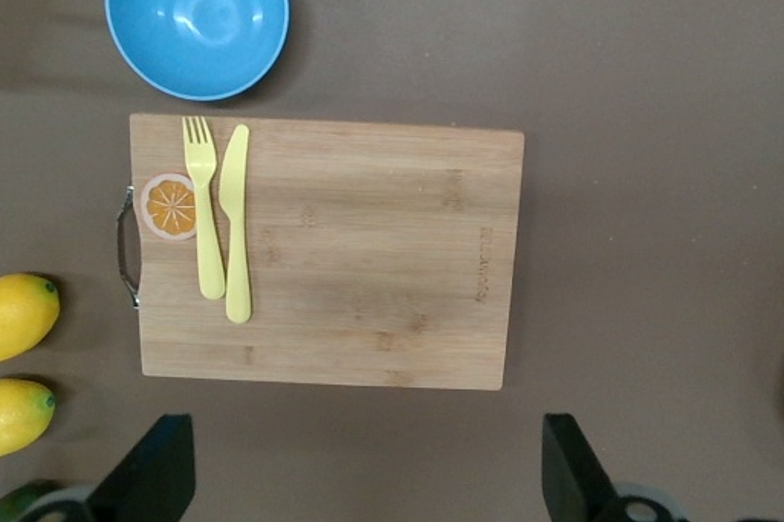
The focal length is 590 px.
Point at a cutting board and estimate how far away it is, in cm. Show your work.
Position in the image: (382, 226)
Endpoints: (140, 243), (513, 262)
Size in the image = √((513 − 140)² + (262 − 243)²) = 373 px
True size ≈ 32.4 cm
Distance from the camera = focal length × true size ÷ size in the image = 590 × 32.4 ÷ 373 = 51.2 cm
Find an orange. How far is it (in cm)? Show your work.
Position in the image: (168, 193)
Endpoints: (168, 174), (168, 238)
Size in the image = 238 − 174 = 64 px
True size ≈ 5.5 cm
Distance from the camera = focal length × true size ÷ size in the image = 590 × 5.5 ÷ 64 = 50.7 cm
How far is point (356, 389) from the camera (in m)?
0.555
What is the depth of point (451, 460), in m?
0.572
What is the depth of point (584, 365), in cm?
55.5
